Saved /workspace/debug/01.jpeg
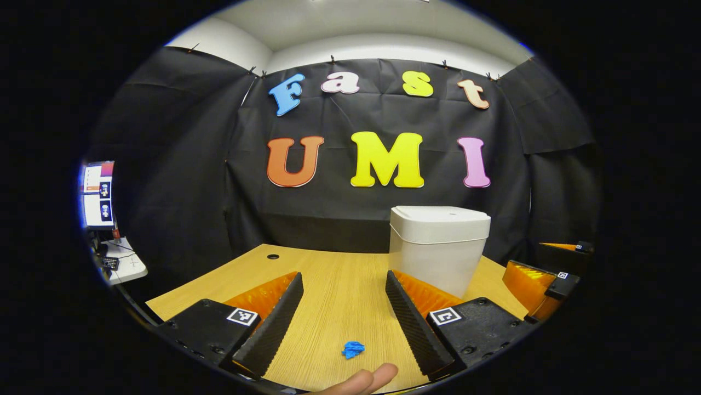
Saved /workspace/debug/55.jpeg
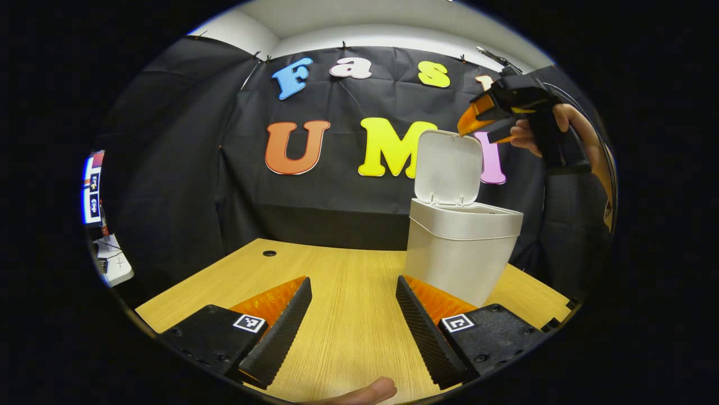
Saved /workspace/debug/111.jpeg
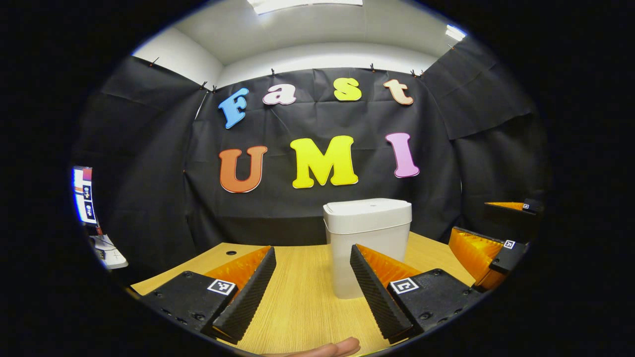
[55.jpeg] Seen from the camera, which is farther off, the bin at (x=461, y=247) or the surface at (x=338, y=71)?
Probably the surface at (x=338, y=71).

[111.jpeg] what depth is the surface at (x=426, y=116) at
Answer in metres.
0.770 metres or so.

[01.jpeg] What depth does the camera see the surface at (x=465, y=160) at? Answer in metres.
About 0.732 metres from the camera.

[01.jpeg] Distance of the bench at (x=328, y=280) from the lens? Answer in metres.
It's about 0.508 metres away.

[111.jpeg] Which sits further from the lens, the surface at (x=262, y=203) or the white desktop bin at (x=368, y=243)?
The surface at (x=262, y=203) is the farther one.

